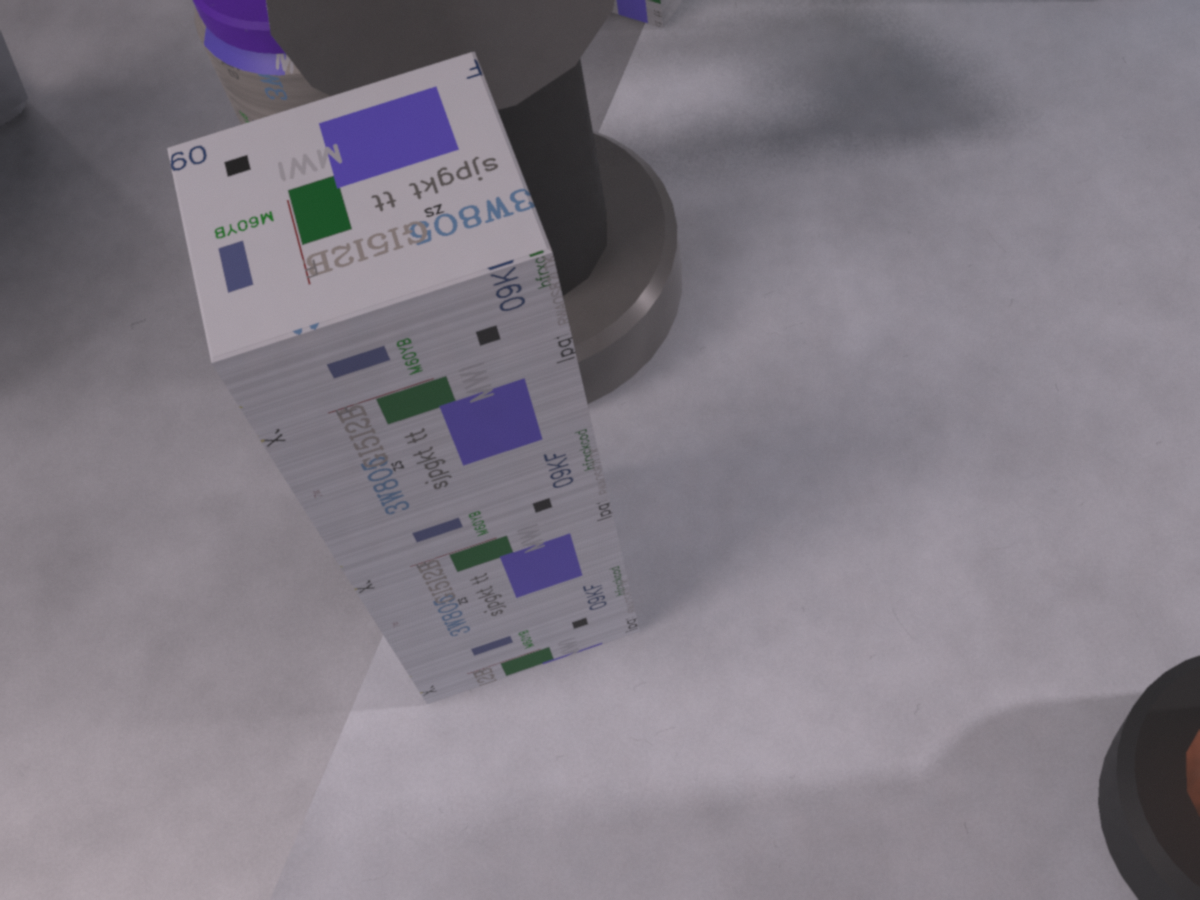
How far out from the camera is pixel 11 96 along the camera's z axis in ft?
1.968

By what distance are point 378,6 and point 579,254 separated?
0.146m

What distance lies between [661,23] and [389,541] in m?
0.320

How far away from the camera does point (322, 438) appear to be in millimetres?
319

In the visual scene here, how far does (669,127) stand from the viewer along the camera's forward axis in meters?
0.571

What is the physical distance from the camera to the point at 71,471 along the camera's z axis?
20.46 inches

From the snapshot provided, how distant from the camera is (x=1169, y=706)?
0.394m

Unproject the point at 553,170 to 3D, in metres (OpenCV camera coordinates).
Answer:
(-0.015, -0.088, 0.441)

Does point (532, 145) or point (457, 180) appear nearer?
point (457, 180)

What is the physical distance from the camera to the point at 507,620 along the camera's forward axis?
42.4 cm

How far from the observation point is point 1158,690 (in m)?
0.397

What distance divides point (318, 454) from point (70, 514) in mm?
228

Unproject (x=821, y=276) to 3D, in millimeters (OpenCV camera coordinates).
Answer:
(83, -65, 525)

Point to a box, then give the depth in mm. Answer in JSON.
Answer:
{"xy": [412, 368], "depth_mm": 307}

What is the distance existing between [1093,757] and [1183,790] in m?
0.043

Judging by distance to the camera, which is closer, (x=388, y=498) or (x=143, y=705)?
(x=388, y=498)

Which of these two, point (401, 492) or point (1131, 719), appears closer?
point (401, 492)

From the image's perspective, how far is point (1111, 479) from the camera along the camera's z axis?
0.469m
